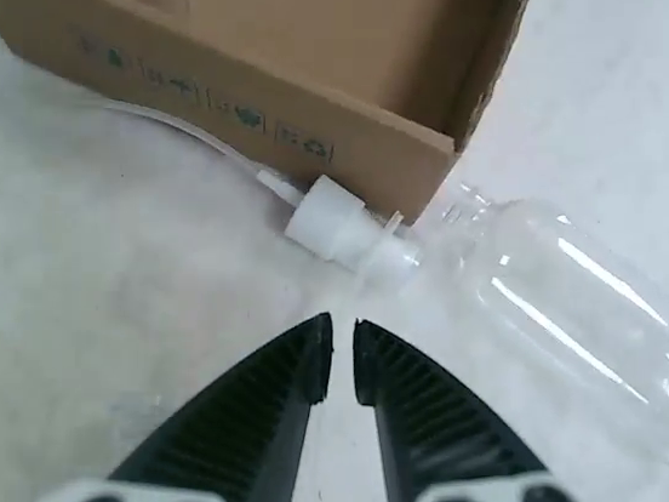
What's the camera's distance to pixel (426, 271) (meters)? 0.189 meters.
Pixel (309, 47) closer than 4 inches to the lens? No.
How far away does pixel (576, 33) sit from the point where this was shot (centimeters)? 23.0 centimeters.
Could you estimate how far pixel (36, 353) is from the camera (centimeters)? 16.7 centimeters.
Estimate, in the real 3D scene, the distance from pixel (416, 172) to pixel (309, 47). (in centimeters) 9.0 centimeters.
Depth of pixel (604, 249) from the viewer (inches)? 7.8 inches.
